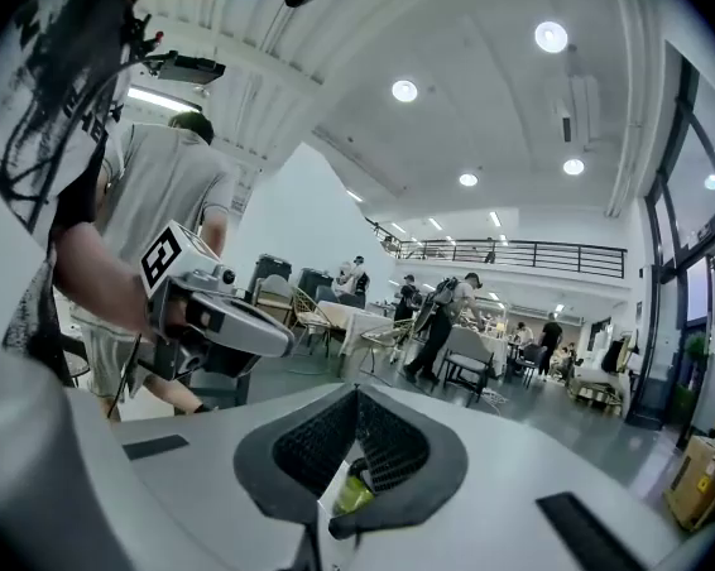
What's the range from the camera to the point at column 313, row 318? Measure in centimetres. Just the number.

178.9

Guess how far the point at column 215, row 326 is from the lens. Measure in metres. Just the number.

0.130

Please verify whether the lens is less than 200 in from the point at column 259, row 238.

Yes.

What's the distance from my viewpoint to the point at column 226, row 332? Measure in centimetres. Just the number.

13.1

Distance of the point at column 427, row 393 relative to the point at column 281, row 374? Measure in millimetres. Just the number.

1435

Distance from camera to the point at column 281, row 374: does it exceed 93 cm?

Yes.

